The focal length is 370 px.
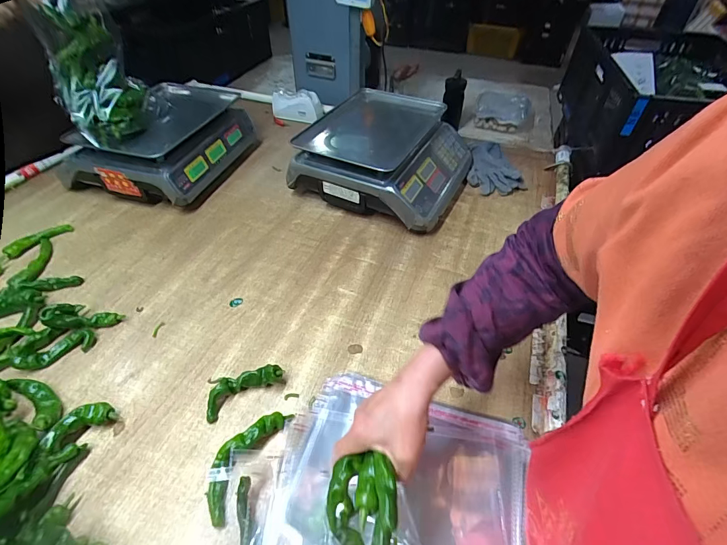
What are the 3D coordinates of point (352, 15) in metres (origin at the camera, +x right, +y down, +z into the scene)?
(-0.031, -0.720, 1.041)

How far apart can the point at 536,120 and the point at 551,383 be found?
105.0 cm

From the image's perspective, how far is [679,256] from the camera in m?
0.200

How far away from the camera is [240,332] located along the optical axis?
0.594 meters

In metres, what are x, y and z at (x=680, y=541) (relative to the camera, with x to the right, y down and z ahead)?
(0.149, 0.127, 0.175)

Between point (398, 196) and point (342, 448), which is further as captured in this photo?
point (398, 196)

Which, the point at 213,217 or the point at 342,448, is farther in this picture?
the point at 213,217

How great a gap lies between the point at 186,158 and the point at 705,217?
84.7 centimetres

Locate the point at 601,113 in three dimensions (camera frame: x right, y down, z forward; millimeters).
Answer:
(630, -422, 984)

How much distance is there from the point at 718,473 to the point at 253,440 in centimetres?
42.7

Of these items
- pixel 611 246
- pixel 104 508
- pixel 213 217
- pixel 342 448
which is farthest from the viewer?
pixel 213 217

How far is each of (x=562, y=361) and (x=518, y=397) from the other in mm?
85

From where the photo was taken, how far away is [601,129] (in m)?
0.935

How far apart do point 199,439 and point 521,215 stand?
726mm

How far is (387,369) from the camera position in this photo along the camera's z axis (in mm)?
548

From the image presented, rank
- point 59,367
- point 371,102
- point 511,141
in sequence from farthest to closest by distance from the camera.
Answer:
point 511,141 → point 371,102 → point 59,367

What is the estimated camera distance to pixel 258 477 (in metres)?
0.433

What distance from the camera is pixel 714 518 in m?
0.164

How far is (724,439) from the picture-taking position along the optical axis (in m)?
0.164

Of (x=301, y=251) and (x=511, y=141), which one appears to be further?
(x=511, y=141)

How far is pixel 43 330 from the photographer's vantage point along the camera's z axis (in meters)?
0.576

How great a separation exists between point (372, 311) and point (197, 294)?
312 mm

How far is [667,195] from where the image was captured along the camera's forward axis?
205mm
